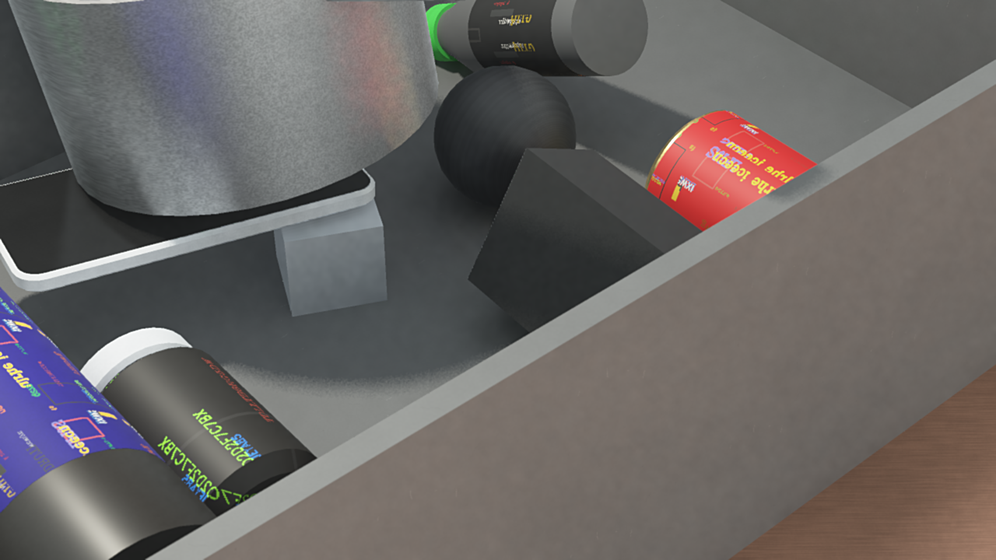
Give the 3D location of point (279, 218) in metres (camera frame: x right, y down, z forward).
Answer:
(-0.092, -0.026, 0.717)

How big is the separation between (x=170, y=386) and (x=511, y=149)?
20.9 cm

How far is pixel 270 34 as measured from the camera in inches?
25.49

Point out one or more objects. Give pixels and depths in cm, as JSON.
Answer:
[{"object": "ball", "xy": [498, 128], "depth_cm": 76.2}, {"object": "block", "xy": [333, 260], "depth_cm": 73.5}]

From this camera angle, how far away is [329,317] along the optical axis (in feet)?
2.46

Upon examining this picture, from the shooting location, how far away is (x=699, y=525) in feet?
2.03

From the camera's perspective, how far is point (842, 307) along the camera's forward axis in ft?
1.98

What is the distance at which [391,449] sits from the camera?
0.46 metres

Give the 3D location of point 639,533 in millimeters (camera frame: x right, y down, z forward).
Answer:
(49, 88, 589)

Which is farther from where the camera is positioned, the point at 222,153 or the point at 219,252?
the point at 219,252

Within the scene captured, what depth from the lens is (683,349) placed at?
544 mm

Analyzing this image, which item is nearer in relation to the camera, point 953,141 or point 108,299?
point 953,141

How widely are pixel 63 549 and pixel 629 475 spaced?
184mm

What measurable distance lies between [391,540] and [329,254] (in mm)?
263

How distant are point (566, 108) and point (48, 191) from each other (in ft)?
0.77

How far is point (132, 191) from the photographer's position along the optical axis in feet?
2.27

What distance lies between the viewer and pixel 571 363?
50.3 cm

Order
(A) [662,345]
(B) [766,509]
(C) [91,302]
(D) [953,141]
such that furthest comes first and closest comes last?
(C) [91,302] → (B) [766,509] → (D) [953,141] → (A) [662,345]
